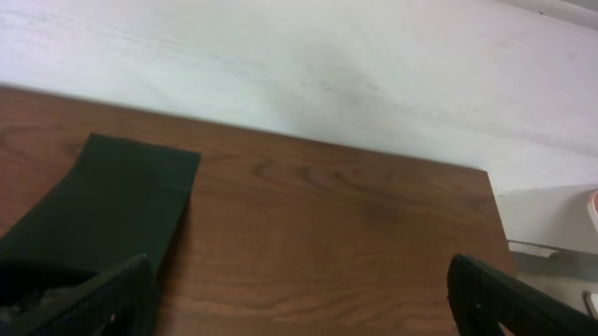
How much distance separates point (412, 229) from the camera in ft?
2.017

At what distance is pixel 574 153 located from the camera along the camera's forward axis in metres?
0.673

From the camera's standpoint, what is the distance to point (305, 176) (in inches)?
24.38

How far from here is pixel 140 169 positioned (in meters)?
0.548

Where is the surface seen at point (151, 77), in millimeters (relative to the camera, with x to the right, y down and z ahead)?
(-267, -165, 558)

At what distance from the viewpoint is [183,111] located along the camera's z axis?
62.9cm

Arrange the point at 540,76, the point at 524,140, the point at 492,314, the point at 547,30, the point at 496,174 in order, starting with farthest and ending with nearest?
the point at 496,174 → the point at 524,140 → the point at 540,76 → the point at 547,30 → the point at 492,314

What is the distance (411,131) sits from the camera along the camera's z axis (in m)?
0.641

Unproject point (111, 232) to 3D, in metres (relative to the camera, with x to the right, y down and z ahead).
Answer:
(-0.271, 0.098, 0.442)

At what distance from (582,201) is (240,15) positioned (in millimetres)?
1023

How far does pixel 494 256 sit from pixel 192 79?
0.703 m

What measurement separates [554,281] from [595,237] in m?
0.669

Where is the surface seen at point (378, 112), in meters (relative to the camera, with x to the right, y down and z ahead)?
(0.164, -0.107, 0.601)

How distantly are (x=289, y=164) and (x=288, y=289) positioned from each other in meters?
0.241

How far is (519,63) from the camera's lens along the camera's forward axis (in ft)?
1.598

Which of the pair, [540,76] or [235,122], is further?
[235,122]

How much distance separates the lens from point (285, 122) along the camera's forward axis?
0.640 metres

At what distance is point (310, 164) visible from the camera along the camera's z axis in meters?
0.636

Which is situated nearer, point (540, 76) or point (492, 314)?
point (492, 314)

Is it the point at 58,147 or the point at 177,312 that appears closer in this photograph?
the point at 177,312

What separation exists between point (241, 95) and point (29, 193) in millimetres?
387

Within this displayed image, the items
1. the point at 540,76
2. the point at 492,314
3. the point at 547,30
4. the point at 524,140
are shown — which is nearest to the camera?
the point at 492,314

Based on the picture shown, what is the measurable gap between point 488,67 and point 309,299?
486 millimetres
